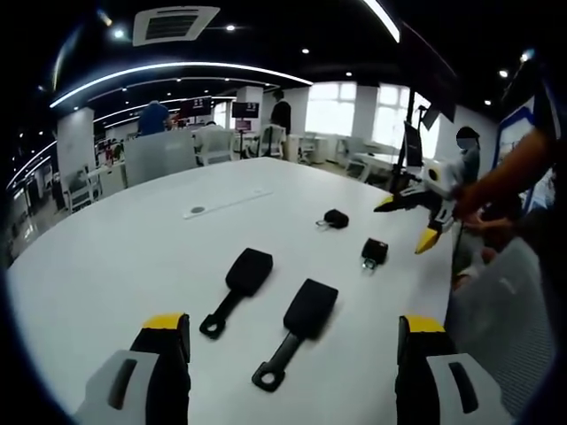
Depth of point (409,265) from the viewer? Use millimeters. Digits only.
325

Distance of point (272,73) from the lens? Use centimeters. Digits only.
387.2

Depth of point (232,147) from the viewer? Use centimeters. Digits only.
251.2

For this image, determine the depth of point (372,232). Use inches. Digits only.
16.9

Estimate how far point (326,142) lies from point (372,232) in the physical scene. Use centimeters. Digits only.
456.1

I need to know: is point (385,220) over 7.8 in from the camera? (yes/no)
Yes.

